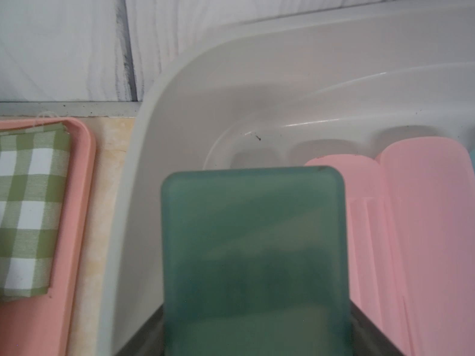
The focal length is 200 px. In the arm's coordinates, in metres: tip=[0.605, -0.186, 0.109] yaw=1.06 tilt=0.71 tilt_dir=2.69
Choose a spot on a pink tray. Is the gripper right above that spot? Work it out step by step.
Pink tray: at (29, 322)
Going straight down, the gripper lands at: (255, 275)
Error right in the picture ≈ -0.215 m
Error up in the picture ≈ -0.045 m
Picture right, in the arm's axes = (cos(yaw), sin(yaw)) = (cos(1.06), sin(1.06)) = (0.489, 0.872)
Picture up, in the arm's axes = (-sin(yaw), cos(yaw)) = (-0.872, 0.489)
Move = error right × picture right + error up × picture up = -0.215 × (0.489, 0.872) + (-0.045) × (-0.872, 0.489) = (-0.066, -0.209) m
Goal = tip + move = (0.605, -0.186) + (-0.066, -0.209) = (0.539, -0.395) m
Length of the move = √((-0.066)² + (-0.209)²) = 0.219 m
Lined up (within 0.02 m)? 0.219 ≥ 0.02, so no
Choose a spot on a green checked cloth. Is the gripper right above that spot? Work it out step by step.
Green checked cloth: at (11, 165)
Going straight down, the gripper lands at: (255, 275)
Error right in the picture ≈ -0.249 m
Error up in the picture ≈ 0.094 m
Picture right, in the arm's axes = (cos(yaw), sin(yaw)) = (cos(1.06), sin(1.06)) = (0.489, 0.872)
Picture up, in the arm's axes = (-sin(yaw), cos(yaw)) = (-0.872, 0.489)
Move = error right × picture right + error up × picture up = -0.249 × (0.489, 0.872) + 0.094 × (-0.872, 0.489) = (-0.204, -0.171) m
Goal = tip + move = (0.605, -0.186) + (-0.204, -0.171) = (0.401, -0.357) m
Length of the move = √((-0.204)² + (-0.171)²) = 0.266 m
Lined up (within 0.02 m)? 0.266 ≥ 0.02, so no
